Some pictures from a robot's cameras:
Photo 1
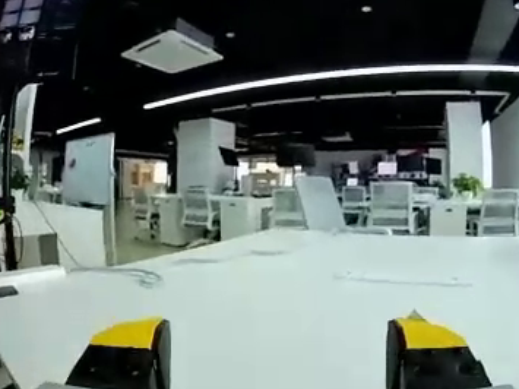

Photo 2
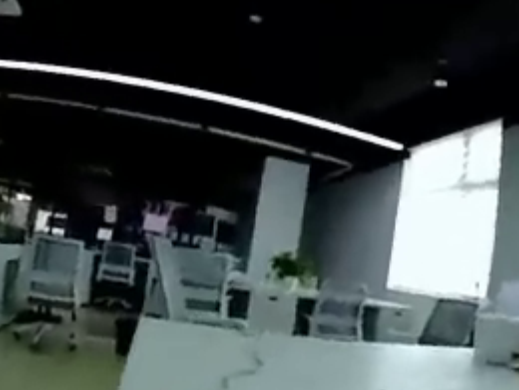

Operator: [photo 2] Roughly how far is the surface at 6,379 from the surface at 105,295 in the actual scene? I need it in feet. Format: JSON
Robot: {"value_ft": 9.7}
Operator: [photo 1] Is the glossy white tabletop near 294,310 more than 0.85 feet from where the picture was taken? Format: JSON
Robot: {"value": true}
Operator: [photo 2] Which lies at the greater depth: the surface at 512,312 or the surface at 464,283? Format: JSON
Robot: {"value": "surface at 464,283"}
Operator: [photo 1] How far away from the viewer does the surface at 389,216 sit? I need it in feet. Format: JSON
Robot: {"value_ft": 9.7}
